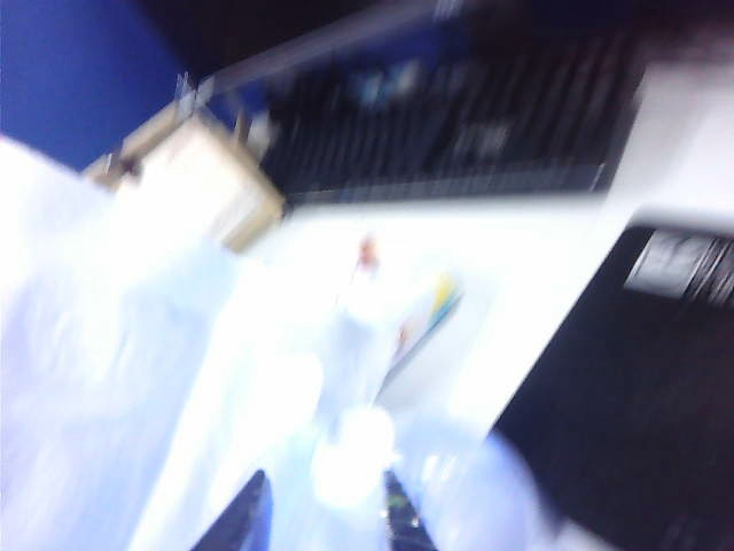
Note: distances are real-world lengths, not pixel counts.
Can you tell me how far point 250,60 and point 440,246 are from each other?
0.932 feet

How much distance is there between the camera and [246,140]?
0.738 meters

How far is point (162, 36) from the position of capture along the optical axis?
21.39 inches

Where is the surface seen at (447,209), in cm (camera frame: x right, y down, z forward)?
(6.5, -5.6, 45.6)

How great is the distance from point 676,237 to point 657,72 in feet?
0.672

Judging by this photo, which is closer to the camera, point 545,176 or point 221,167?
point 545,176

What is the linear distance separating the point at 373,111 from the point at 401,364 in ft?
1.015

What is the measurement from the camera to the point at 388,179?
1.562ft

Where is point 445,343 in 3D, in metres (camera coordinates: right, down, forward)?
(0.048, 0.047, 0.351)

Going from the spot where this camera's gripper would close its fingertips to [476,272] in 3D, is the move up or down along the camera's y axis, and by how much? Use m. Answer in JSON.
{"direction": "up", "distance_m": 0.038}

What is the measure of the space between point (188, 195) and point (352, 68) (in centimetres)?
26.7

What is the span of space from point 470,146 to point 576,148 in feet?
0.309

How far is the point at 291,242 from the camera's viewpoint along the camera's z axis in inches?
21.47

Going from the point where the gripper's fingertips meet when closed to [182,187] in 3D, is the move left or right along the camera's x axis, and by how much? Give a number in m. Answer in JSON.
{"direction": "left", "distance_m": 0.191}

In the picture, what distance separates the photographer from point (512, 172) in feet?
1.300

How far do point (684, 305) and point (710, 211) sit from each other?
0.251 feet

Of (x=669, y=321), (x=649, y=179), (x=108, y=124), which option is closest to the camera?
(x=669, y=321)

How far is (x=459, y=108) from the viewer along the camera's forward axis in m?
0.470

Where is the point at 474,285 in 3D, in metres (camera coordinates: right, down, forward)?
(0.073, 0.008, 0.376)

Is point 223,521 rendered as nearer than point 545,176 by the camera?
Yes

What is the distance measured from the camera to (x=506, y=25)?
0.490 metres

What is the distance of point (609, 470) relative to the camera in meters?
0.248

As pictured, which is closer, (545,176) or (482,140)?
(545,176)

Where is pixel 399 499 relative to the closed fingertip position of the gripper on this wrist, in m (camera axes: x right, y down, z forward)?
(0.013, 0.001, -0.006)

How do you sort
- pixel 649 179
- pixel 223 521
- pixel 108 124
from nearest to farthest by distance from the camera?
pixel 223 521 → pixel 649 179 → pixel 108 124

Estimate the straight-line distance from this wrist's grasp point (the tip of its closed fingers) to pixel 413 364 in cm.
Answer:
25.9

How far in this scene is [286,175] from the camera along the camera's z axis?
22.86 inches
